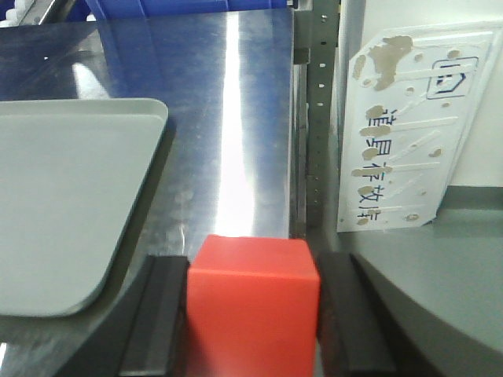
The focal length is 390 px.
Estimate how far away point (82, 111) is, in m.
0.427
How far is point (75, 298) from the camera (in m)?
0.277
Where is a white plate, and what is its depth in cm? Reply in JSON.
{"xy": [75, 204], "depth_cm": 33.9}
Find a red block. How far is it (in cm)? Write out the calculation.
Position in the image: (253, 301)
Opposite edges: (186, 305), (318, 310)
Span in the image = √((318 - 186)² + (310 - 305)²) = 132 px
True span ≈ 3.2 cm
Distance = focal length × true span / span in the image = 390 × 3.2 / 132 = 9.5 cm
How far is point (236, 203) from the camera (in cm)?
31.5
